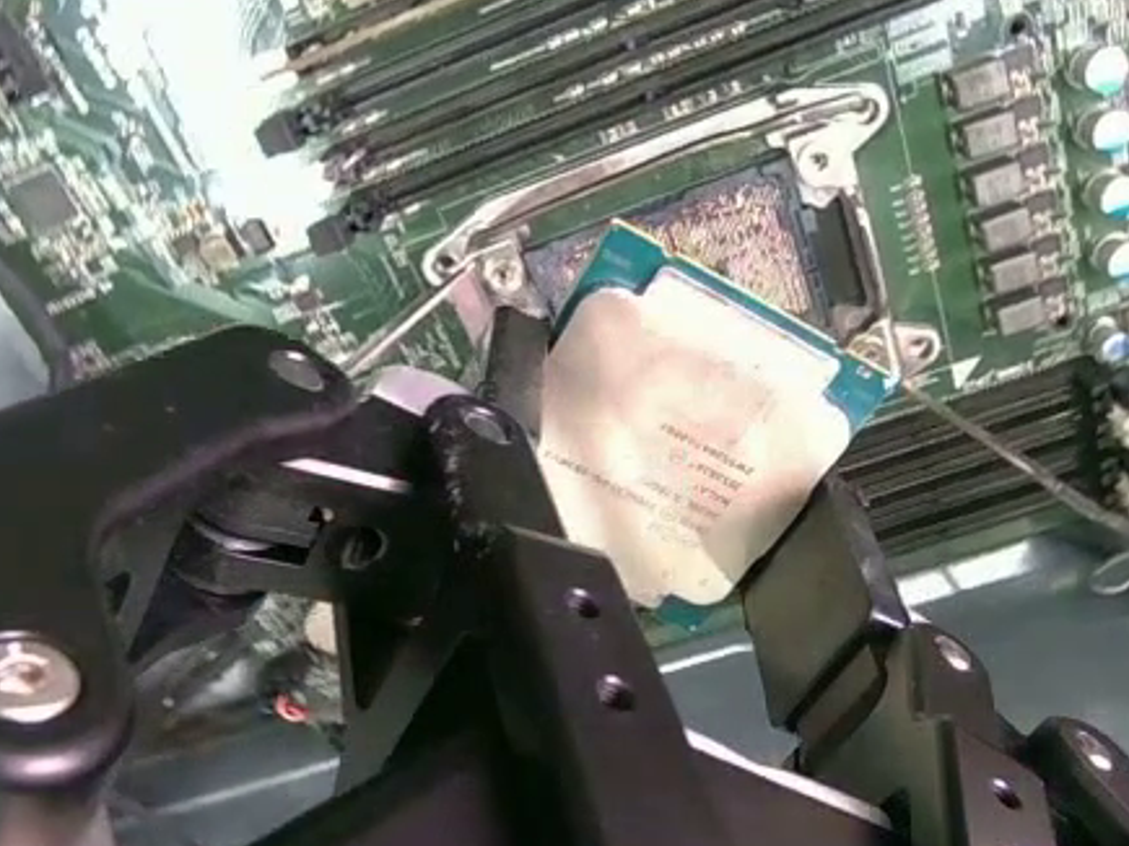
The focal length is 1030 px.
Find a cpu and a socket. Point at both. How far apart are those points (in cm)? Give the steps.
Cpu: at (683, 434), depth ≈ 14.2 cm
Socket: at (735, 229), depth ≈ 22.0 cm
Difference across the image ≈ 5.2 cm
Depth difference = 22.0 − 14.2 = 7.8 cm
Total distance = √(difference across the image² + depth difference²) = √(5.2² + 7.8²) = 9.4 cm
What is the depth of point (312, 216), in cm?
22.2
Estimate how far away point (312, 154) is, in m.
0.21
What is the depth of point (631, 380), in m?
0.14
